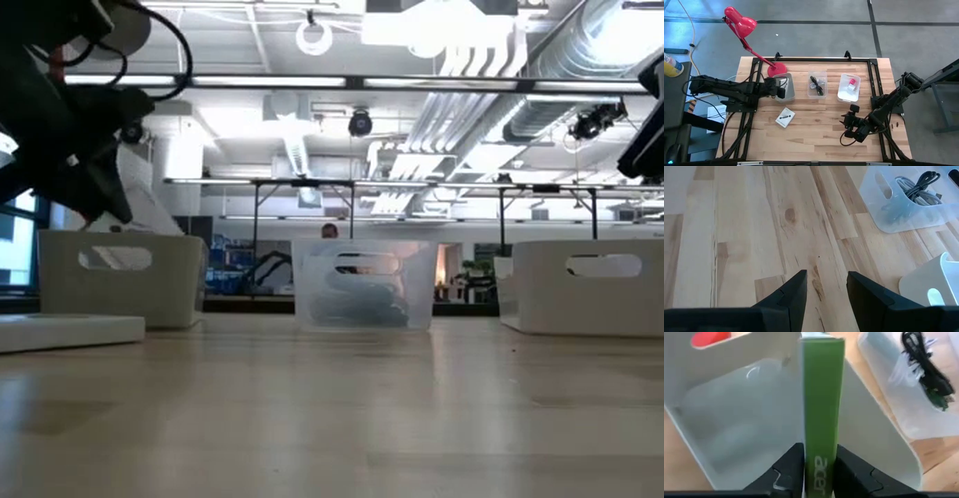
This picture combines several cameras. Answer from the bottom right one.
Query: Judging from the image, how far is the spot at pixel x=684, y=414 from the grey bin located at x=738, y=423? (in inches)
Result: about 2.0 inches
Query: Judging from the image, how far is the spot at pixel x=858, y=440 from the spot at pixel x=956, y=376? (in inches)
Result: about 11.9 inches
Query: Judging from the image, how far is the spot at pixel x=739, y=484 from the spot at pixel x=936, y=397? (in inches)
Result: about 11.3 inches
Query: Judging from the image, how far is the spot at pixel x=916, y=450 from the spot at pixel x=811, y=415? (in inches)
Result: about 10.3 inches
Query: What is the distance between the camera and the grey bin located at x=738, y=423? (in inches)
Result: about 7.8 inches
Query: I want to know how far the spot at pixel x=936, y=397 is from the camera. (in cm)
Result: about 29.0 centimeters
